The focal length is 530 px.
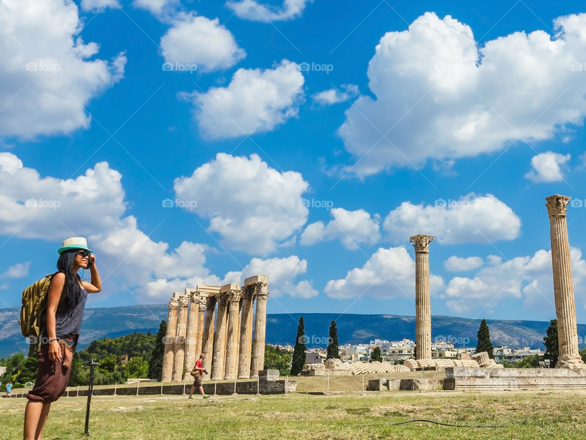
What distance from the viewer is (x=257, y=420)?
37.6 feet

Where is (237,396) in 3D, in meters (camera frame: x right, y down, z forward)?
(-2.44, 7.78, 23.30)

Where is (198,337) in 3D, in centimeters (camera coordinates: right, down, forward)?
(-1008, 1254, 5660)

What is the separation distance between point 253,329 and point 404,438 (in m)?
45.1

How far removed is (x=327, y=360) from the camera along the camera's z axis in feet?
153

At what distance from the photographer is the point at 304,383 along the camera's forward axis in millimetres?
33146

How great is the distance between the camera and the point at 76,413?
15.2 metres

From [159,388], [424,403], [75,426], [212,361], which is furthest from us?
[212,361]

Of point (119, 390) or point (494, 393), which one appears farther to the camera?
point (119, 390)

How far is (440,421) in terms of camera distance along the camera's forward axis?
34.4 ft

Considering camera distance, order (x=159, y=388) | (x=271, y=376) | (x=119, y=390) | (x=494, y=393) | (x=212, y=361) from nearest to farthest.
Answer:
(x=494, y=393)
(x=271, y=376)
(x=159, y=388)
(x=119, y=390)
(x=212, y=361)

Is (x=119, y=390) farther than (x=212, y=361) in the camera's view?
No

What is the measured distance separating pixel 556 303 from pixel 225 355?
97.0ft

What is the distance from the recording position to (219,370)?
51446 mm

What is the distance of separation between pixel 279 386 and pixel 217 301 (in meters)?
30.3

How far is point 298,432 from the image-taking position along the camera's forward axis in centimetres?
898

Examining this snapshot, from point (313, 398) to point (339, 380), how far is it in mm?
14381

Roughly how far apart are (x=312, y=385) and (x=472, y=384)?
1072 centimetres

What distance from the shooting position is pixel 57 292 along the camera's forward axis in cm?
604

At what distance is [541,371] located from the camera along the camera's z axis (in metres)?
28.0

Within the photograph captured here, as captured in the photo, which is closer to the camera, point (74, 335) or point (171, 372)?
point (74, 335)

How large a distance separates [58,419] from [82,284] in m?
8.46

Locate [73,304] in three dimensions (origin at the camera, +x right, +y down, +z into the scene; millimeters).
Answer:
(-2599, 1004, 6314)
